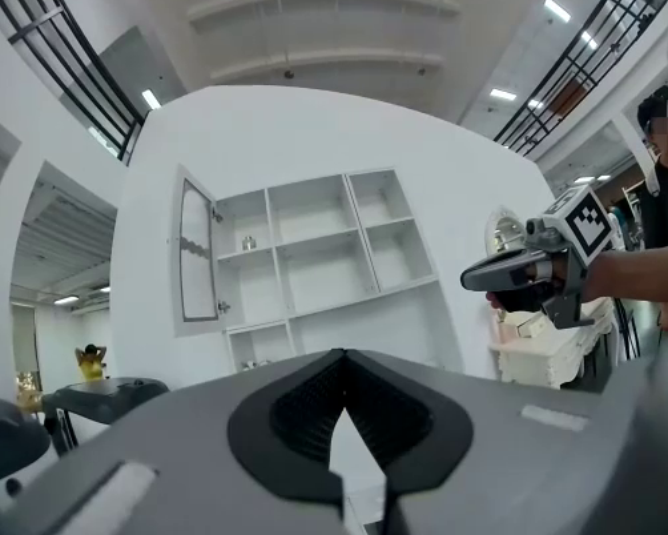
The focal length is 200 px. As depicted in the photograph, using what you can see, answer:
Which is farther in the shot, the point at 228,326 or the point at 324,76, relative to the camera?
the point at 324,76

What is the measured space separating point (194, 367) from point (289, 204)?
3.532 ft

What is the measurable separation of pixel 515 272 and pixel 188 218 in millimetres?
917

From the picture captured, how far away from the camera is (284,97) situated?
54.45 inches

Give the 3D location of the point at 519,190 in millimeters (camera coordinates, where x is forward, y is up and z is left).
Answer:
(1300, 658, -1633)

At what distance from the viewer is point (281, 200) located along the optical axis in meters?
1.049

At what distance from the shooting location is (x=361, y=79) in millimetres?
2943

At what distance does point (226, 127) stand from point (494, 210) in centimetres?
216.3

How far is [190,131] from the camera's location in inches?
50.49

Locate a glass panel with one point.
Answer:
(197, 252)

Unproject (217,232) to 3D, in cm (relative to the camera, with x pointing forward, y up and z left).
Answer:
(87.8, 16.4, 55.8)

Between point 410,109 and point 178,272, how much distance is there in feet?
6.671

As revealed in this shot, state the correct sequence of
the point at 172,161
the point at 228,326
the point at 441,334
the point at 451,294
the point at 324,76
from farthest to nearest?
the point at 324,76
the point at 172,161
the point at 451,294
the point at 441,334
the point at 228,326

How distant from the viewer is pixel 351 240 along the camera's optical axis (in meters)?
1.023

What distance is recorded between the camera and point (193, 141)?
49.41 inches

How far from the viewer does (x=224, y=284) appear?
865 millimetres

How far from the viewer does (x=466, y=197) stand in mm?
1234

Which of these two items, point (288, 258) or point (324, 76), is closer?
point (288, 258)
